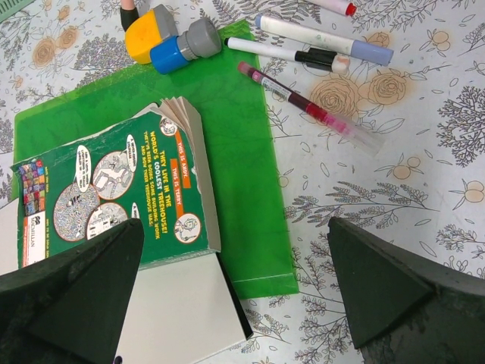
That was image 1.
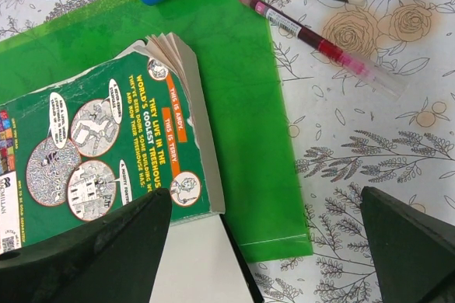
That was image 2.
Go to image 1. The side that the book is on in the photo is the left.
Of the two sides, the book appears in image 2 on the left.
